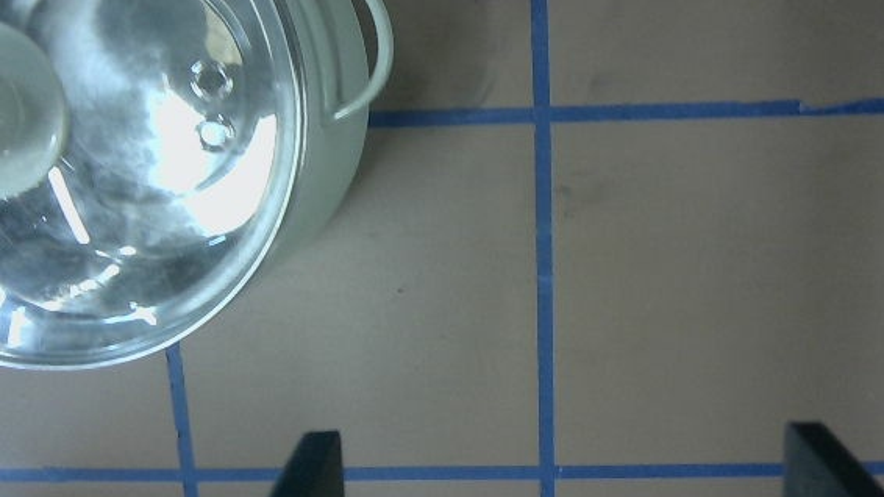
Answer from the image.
How would you describe where the lid at 150,105 is, relative to the fingers, on all three gripper axes? I need it in cm. Digits only. Use signs: + is right and down and forward. (-18.5, -7.4, 20.0)
